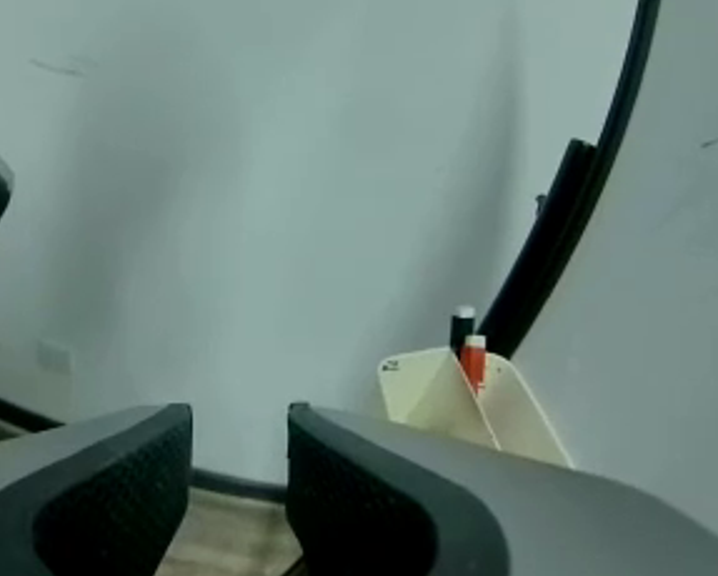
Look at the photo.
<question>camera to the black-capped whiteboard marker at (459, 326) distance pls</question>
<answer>283 mm</answer>
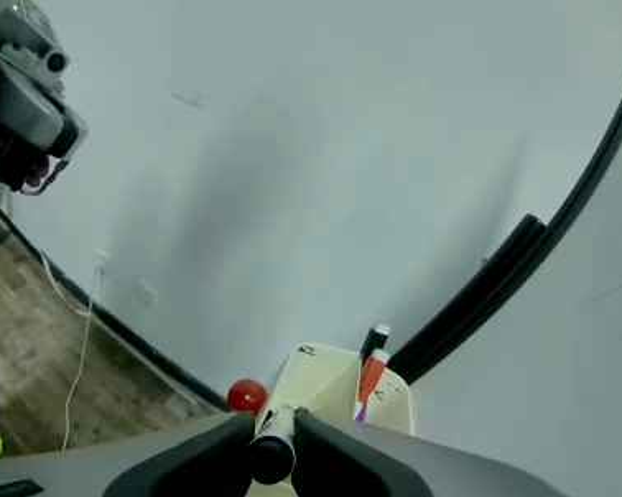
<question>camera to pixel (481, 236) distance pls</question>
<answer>558 mm</answer>
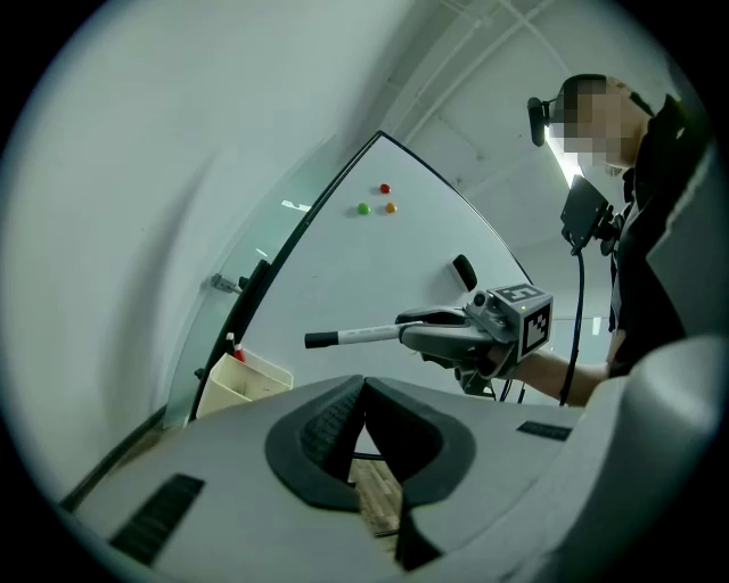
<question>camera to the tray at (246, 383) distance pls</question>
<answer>222 mm</answer>
